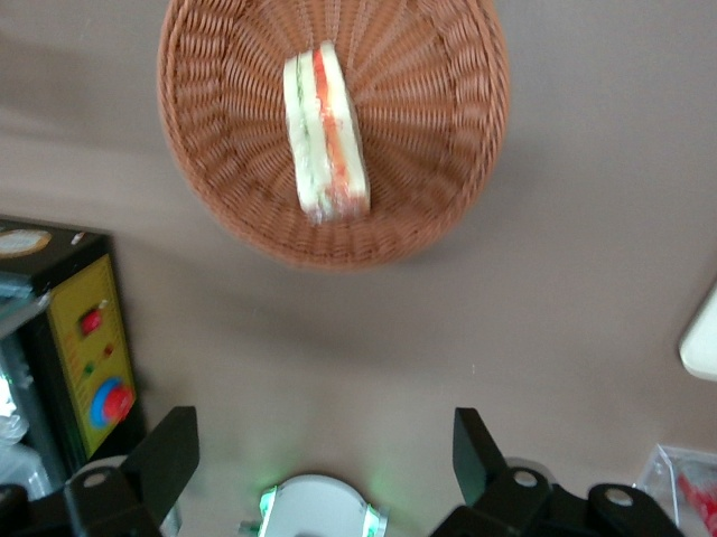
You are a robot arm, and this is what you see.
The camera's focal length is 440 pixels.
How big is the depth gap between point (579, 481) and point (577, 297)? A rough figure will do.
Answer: 13 centimeters
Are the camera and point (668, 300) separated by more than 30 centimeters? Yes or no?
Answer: yes
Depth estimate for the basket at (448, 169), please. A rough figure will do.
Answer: 41 centimeters
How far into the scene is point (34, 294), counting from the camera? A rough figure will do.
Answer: 40 centimeters
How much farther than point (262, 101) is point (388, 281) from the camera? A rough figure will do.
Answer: 9 centimeters
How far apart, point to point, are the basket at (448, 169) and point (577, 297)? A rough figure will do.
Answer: 20 centimeters
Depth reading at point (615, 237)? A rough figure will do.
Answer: 43 centimeters
